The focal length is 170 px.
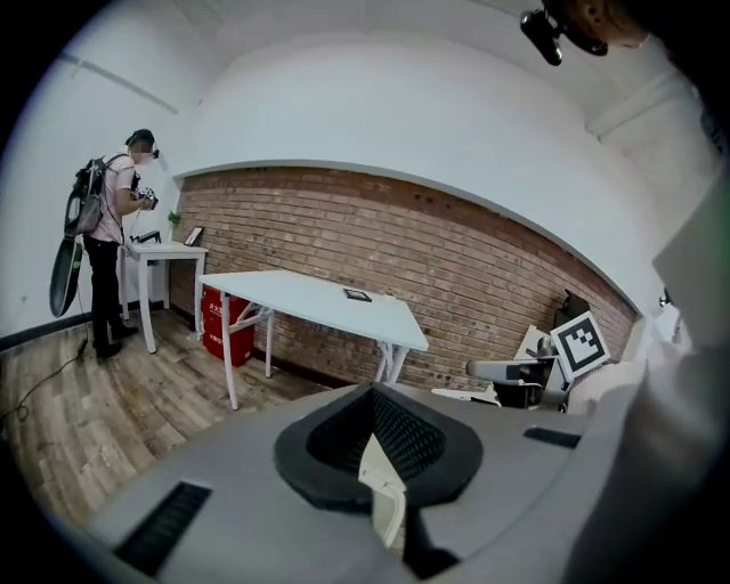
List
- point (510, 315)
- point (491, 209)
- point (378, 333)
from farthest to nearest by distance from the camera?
point (510, 315) → point (491, 209) → point (378, 333)

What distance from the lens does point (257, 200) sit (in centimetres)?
101.0

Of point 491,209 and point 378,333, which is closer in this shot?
point 378,333

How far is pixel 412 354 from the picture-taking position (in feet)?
3.402

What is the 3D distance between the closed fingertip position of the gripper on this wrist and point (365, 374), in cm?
111.1

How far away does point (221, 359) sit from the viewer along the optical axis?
1.005 m

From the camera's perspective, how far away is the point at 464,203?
87.3 centimetres

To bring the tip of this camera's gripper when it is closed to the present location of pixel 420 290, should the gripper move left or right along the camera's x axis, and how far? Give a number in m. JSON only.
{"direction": "right", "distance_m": 0.301}

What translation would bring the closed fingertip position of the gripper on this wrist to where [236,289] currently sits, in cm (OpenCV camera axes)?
(-42.2, -6.7, 35.7)

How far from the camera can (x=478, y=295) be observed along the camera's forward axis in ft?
3.079

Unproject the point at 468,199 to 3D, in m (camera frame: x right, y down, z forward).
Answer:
(0.563, -0.529, 0.808)

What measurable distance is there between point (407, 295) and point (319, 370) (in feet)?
2.599

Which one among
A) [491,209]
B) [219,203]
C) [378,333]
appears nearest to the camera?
[378,333]

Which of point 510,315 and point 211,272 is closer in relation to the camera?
point 510,315

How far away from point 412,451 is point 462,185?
1.042 metres

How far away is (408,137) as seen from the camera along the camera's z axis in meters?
0.723

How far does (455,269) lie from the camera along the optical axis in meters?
0.936

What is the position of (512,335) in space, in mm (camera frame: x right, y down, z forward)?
(984, 288, 941)

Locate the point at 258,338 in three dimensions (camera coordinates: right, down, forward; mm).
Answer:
(-825, 340, 1152)

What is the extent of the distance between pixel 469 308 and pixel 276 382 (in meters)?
1.345

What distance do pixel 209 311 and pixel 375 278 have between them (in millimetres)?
1184

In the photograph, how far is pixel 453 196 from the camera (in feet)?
2.870

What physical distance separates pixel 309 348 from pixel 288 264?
58.6cm

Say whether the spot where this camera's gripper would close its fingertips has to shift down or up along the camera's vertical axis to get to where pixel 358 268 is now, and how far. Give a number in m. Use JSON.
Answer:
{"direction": "up", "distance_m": 0.200}

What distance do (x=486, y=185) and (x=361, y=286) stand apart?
91.2cm

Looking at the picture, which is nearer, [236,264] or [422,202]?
[422,202]

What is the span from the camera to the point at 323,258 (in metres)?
1.014
